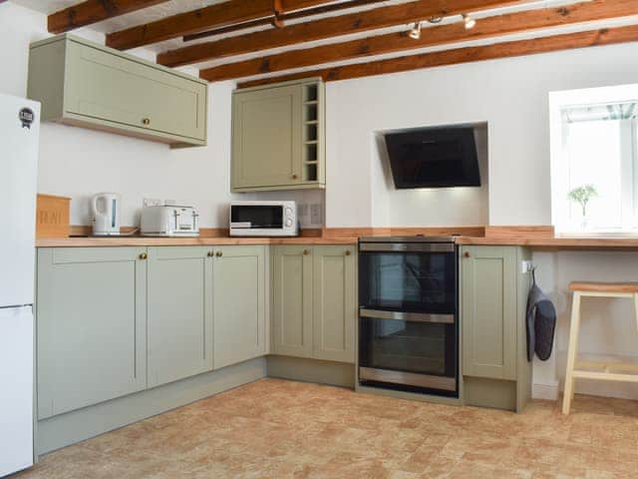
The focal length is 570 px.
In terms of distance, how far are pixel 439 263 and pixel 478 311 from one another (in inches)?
13.8

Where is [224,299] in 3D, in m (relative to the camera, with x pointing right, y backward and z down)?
(-0.59, -3.52, 0.37)

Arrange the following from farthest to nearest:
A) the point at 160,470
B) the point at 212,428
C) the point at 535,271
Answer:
the point at 535,271 > the point at 212,428 > the point at 160,470

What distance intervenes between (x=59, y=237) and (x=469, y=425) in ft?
7.38

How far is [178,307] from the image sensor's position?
3.16m

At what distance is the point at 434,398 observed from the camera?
3.33 m

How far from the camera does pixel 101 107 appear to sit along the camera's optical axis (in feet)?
10.1

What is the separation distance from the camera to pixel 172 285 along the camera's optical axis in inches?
123

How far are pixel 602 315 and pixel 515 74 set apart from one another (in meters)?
1.58

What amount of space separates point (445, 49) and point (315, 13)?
1.10 meters

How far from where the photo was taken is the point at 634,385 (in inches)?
133

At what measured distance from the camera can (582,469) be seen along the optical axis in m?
2.35

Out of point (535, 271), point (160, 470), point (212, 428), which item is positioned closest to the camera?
point (160, 470)

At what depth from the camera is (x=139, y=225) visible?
3.57 m

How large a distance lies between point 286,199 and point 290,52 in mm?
1139

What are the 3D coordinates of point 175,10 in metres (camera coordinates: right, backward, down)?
(-0.79, -3.14, -1.27)

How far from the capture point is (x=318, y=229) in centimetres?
430

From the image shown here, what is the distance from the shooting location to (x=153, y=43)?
3281mm

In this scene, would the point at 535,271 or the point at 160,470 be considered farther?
the point at 535,271

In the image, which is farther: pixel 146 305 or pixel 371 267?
pixel 371 267

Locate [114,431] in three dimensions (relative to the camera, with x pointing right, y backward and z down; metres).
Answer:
(-1.02, -2.81, 0.95)

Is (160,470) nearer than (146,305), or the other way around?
(160,470)

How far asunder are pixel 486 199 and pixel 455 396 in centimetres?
135
